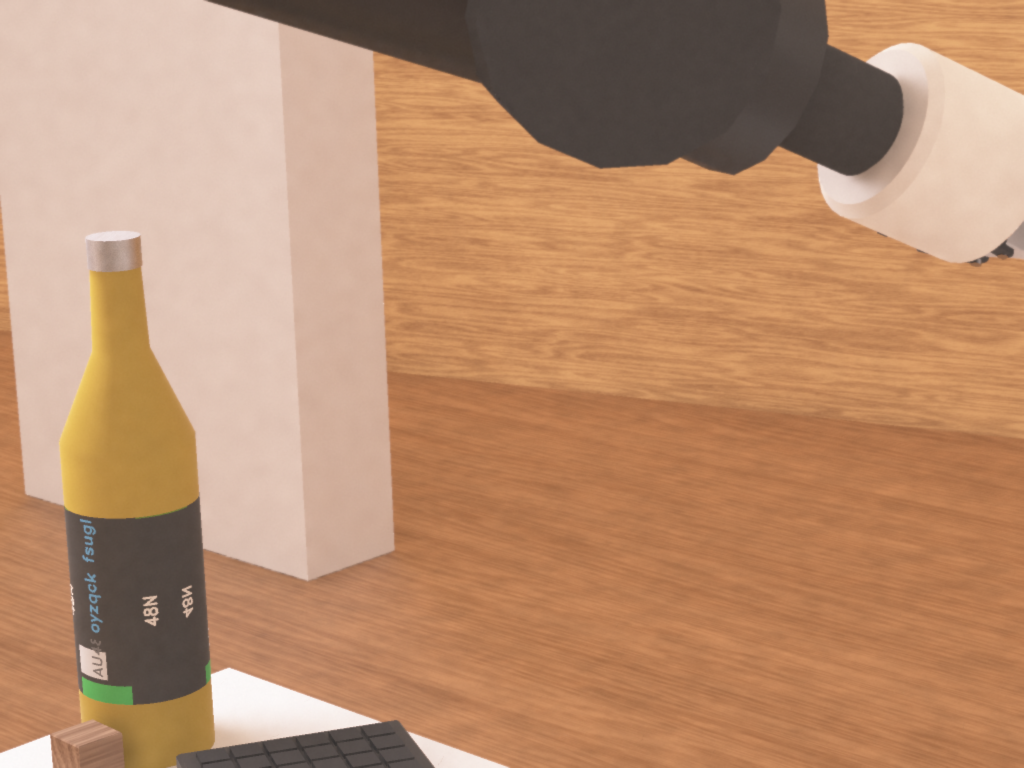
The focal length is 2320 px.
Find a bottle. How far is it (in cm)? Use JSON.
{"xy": [135, 529], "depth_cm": 128.2}
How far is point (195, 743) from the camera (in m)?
1.33
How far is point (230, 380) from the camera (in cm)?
353.1
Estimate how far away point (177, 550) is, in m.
1.30
